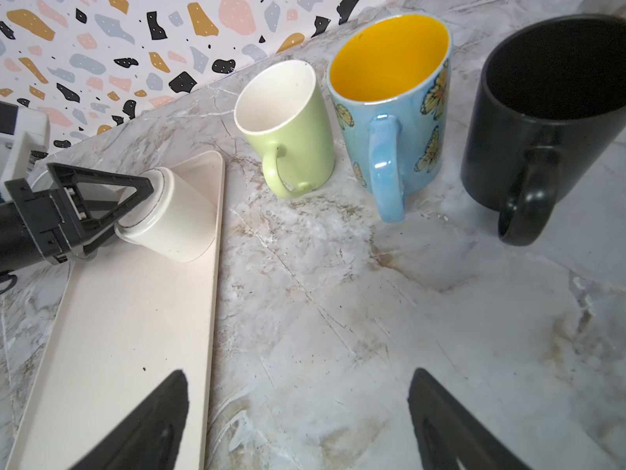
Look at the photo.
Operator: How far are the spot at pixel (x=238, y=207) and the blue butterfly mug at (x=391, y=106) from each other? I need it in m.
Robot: About 0.227 meters.
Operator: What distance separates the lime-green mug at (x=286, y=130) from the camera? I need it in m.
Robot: About 0.216 meters.
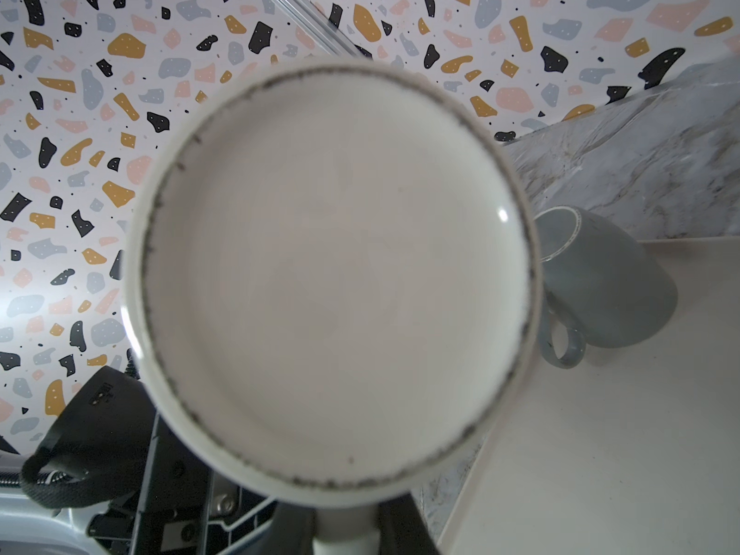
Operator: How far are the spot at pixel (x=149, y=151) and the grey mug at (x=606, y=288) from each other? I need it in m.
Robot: About 0.726 meters.
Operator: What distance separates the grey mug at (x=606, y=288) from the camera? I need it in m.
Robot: About 0.237 meters.
